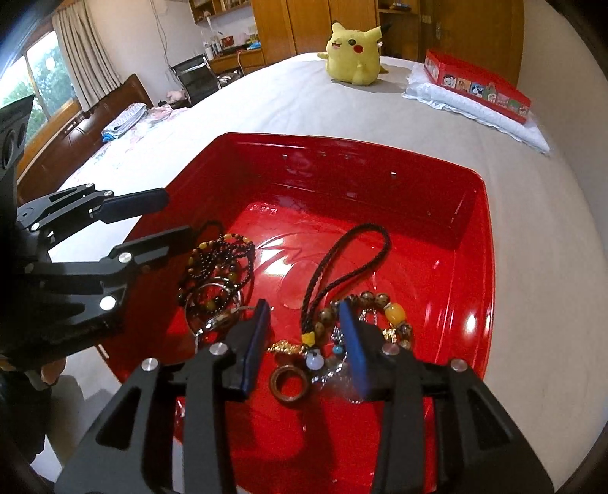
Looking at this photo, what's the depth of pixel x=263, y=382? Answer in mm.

144

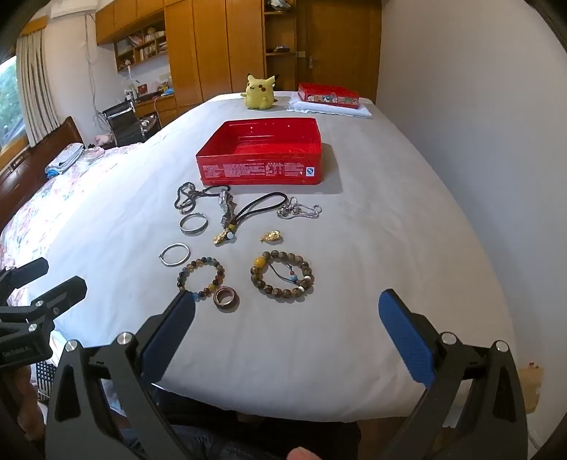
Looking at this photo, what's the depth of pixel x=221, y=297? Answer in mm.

259

